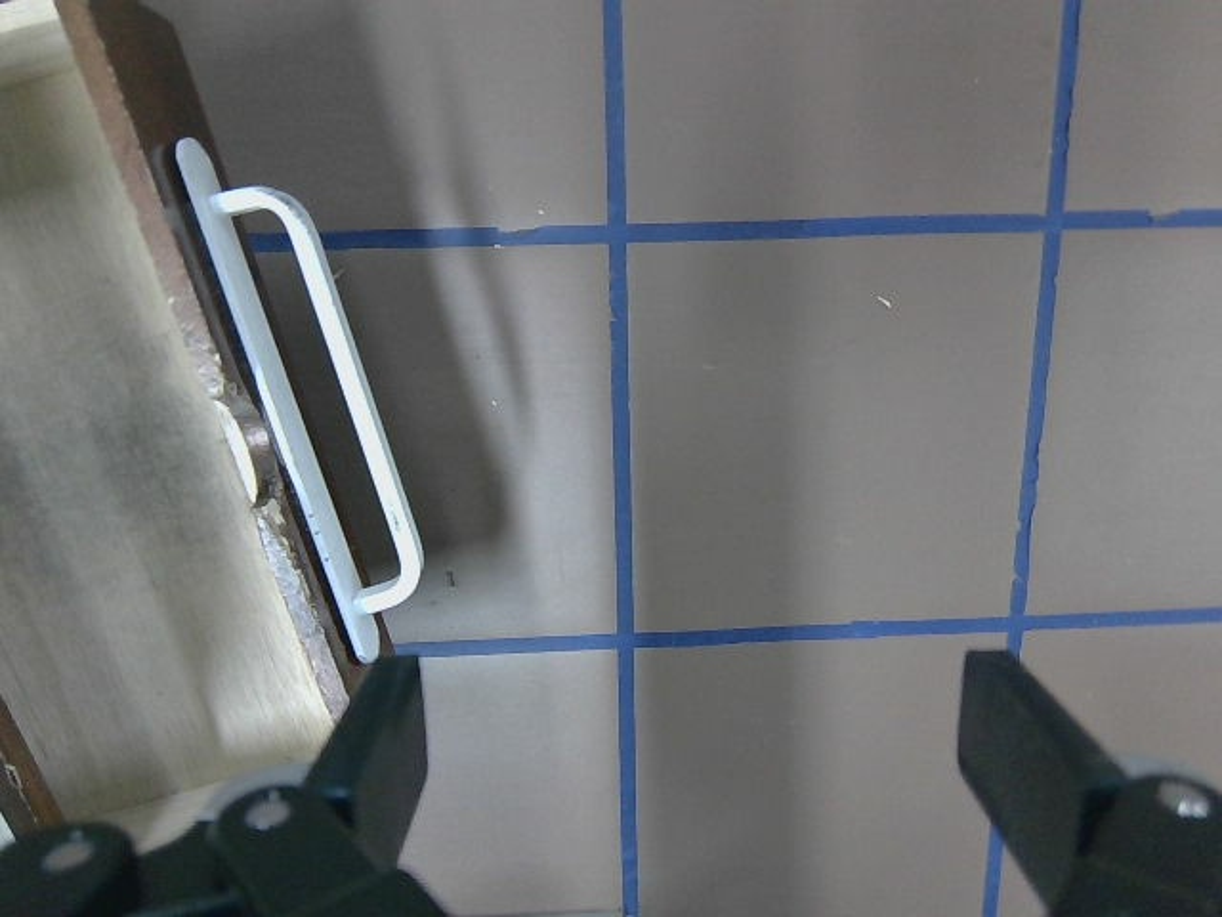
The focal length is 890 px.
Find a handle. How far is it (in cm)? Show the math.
Location: (214, 205)
Opposite edges: (243, 187), (392, 607)
Span in pixels = √((392 − 243)² + (607 − 187)²) = 446 px
Real span ≈ 16.6 cm
Depth = focal length × real span ÷ span in pixels = 890 × 16.6 ÷ 446 = 33.1 cm
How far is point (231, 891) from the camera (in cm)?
9.0
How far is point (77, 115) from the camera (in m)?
0.35
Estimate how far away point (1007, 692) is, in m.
0.13
